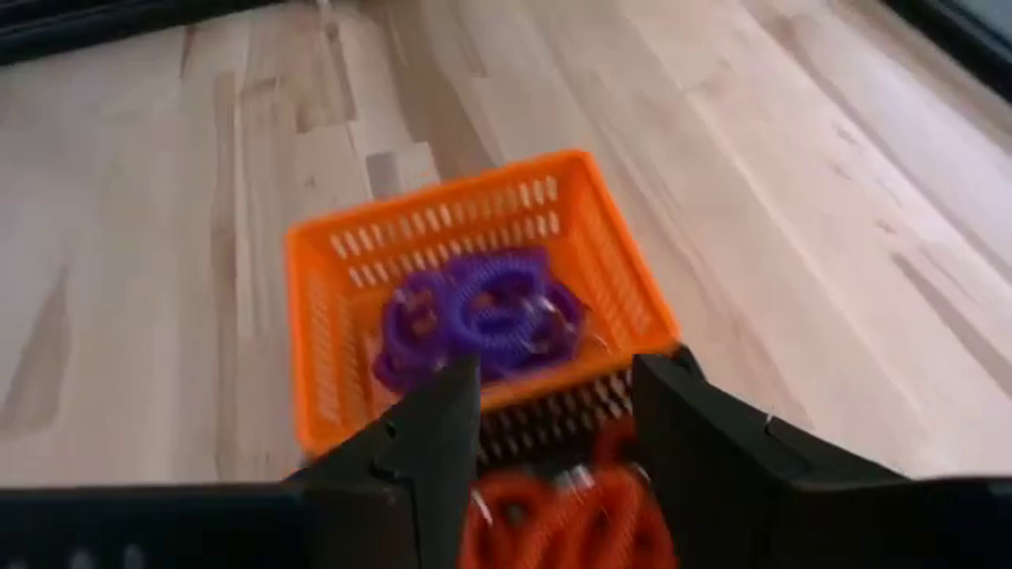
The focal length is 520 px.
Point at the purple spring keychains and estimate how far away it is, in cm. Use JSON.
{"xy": [473, 316], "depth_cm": 24.1}
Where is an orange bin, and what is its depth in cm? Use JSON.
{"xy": [324, 362], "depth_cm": 23.2}
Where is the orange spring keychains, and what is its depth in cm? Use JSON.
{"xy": [557, 514], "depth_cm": 19.5}
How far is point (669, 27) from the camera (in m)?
0.40
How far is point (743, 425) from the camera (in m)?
0.07
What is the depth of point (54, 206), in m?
0.35
